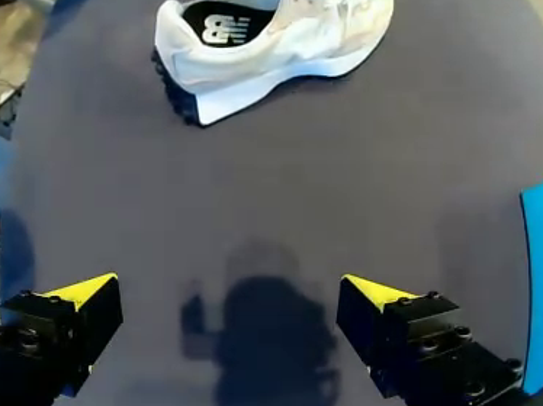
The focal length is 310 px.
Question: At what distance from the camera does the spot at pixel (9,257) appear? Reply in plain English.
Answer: Somewhere near 26.2 cm.

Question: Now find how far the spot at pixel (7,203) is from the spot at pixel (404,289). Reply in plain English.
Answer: Best guess: 45.8 cm.

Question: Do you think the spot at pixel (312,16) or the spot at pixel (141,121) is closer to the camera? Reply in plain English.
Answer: The spot at pixel (312,16).

